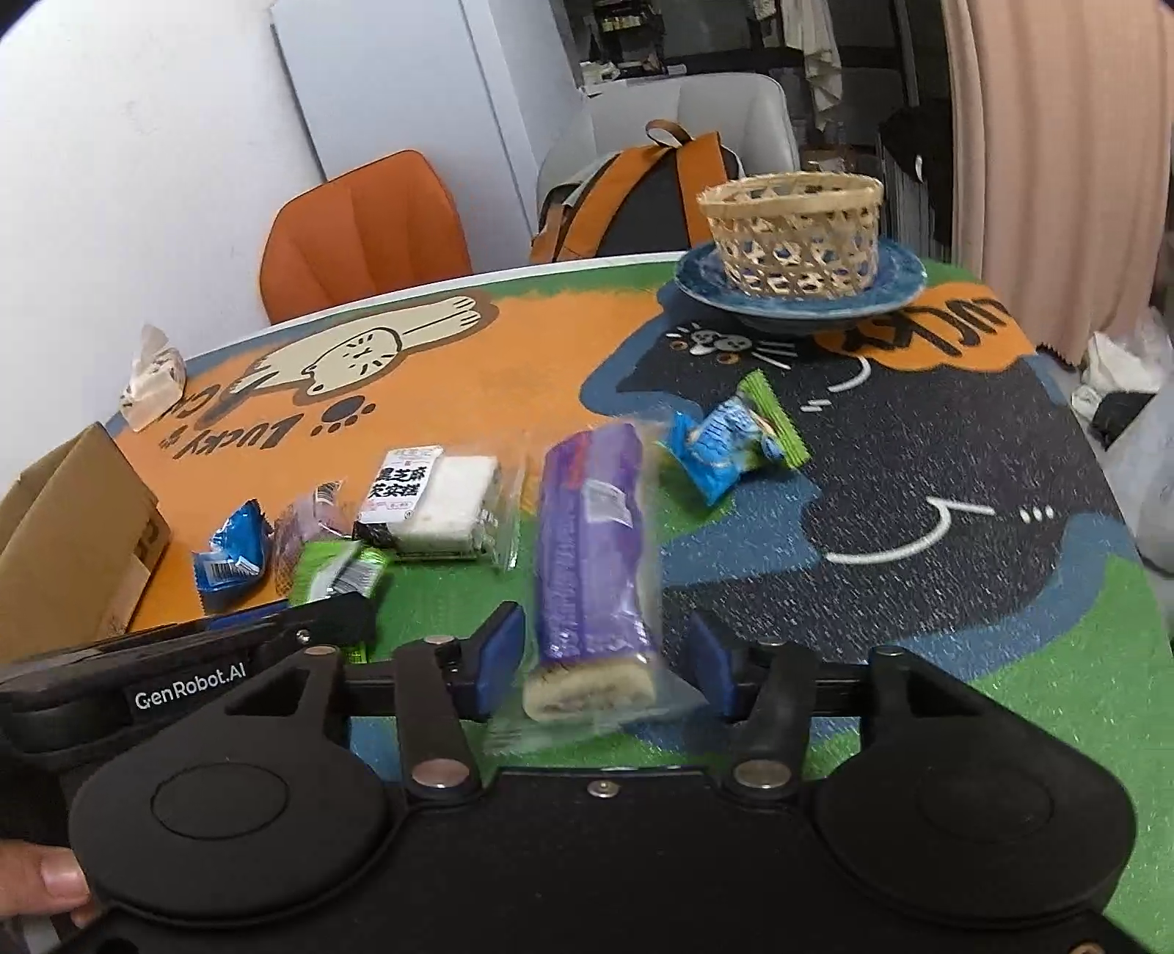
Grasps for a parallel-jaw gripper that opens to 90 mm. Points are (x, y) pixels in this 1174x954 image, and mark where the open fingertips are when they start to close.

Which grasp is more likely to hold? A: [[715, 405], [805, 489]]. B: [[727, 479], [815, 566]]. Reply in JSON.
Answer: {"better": "A", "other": "finger_hits_object"}

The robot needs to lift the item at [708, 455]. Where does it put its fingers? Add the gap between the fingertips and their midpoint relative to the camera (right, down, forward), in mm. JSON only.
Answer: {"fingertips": [[707, 401], [814, 497]], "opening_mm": 81, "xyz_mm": [65, -17, 227]}

